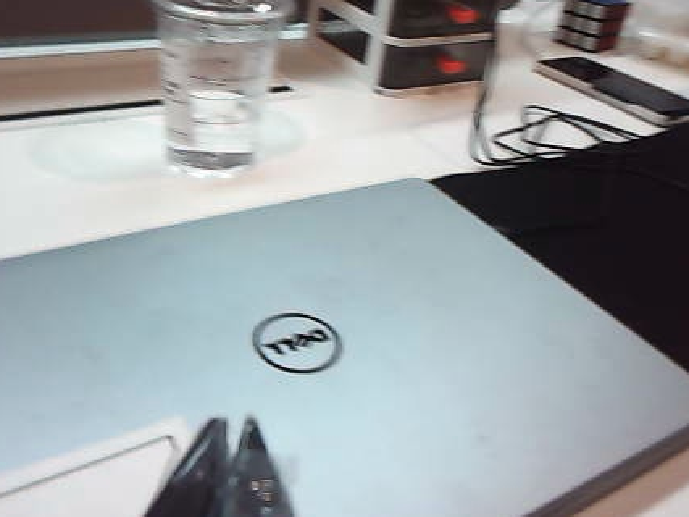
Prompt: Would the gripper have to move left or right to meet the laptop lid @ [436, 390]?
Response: Right.

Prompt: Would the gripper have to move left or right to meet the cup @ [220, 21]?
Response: Left.

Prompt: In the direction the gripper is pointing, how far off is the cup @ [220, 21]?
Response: 359 mm.

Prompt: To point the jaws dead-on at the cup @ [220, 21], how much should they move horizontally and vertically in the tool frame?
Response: Left: 45 mm; down: 65 mm.

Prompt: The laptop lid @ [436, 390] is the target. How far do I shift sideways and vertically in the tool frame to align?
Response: Right: 64 mm; down: 162 mm.

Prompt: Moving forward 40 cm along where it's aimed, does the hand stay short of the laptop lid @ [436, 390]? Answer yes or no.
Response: No.

